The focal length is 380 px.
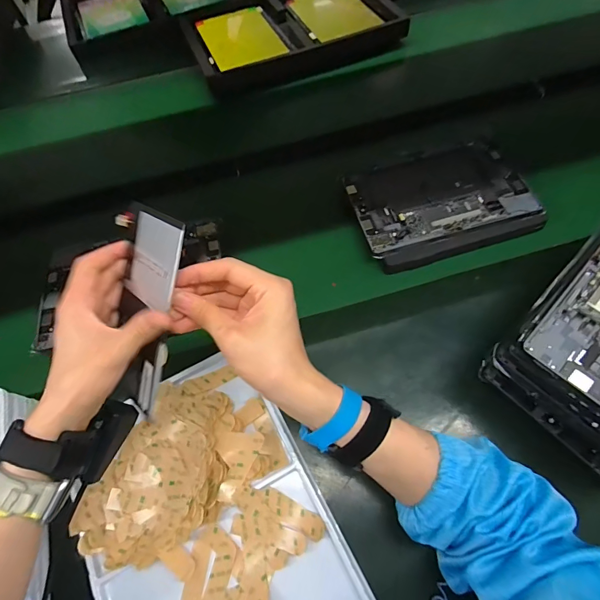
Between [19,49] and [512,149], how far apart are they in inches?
49.30

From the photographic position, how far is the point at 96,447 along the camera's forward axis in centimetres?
33.5

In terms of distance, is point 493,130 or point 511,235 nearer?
point 511,235

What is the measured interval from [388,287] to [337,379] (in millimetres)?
149

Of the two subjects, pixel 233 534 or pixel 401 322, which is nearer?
pixel 233 534

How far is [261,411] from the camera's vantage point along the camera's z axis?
17.63 inches

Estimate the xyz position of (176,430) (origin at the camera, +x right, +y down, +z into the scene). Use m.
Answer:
(-0.142, 0.149, 0.431)

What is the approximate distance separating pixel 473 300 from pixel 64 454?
484mm

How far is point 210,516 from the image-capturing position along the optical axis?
38.8 cm

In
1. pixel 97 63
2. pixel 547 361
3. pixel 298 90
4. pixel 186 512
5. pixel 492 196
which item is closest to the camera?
pixel 547 361

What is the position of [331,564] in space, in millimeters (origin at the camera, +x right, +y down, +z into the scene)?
(32, 264, 376)

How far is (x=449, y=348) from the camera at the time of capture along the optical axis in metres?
0.482

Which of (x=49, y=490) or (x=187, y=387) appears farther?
(x=187, y=387)

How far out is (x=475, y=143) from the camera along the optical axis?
62.0 centimetres

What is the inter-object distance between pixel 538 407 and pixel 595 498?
11.7 centimetres

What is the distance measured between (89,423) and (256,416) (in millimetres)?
184

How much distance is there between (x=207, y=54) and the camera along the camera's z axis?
78.9 centimetres

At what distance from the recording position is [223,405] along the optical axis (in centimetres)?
44.2

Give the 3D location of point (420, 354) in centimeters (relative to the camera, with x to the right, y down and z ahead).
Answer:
(15.3, 6.9, 47.9)

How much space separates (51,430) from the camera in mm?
283

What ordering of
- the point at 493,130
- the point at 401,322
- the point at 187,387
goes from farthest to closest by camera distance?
the point at 493,130 → the point at 401,322 → the point at 187,387

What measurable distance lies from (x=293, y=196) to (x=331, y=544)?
471 mm

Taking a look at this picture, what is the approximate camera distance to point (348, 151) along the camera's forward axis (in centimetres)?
63.7
